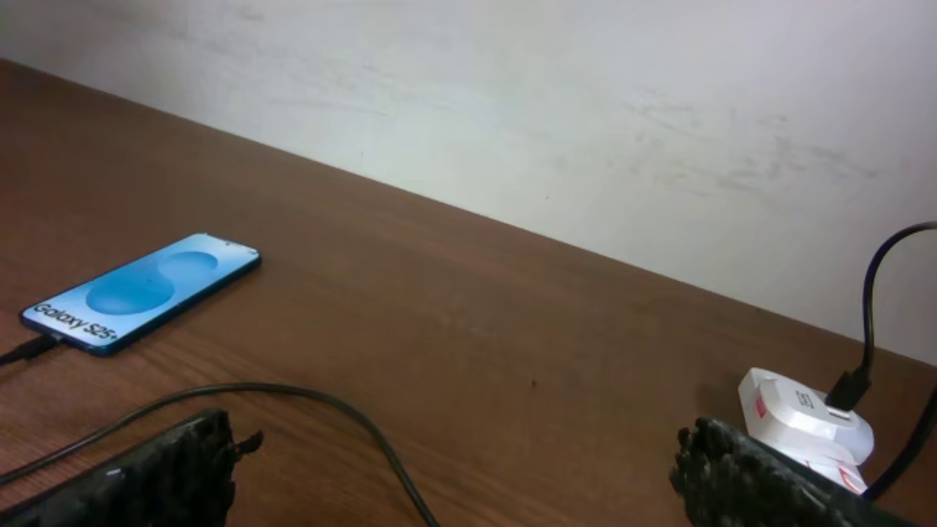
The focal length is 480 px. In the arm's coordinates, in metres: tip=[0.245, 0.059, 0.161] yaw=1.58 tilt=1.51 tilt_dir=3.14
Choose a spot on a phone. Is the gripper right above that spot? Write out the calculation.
Phone: pixel (98, 315)
Going straight down, the gripper lands: below the image
Gap right in the image: about -0.230 m
Gap up in the image: about 0.202 m
Image right, in the arm's axes = (cos(yaw), sin(yaw)) = (cos(1.58), sin(1.58)) = (-0.009, 1.000)
Image up, in the arm's axes = (-sin(yaw), cos(yaw)) = (-1.000, -0.009)
Move = gap right * image right + gap up * image up = -0.230 * (-0.009, 1.000) + 0.202 * (-1.000, -0.009) = (-0.200, -0.232) m
Goal = tip + move = (0.245, 0.059) + (-0.200, -0.232) = (0.045, -0.173) m
Distance to move = sqrt((-0.200)^2 + (-0.232)^2) = 0.306 m
Lined up (within 0.02 m)? 0.306 >= 0.02, so no
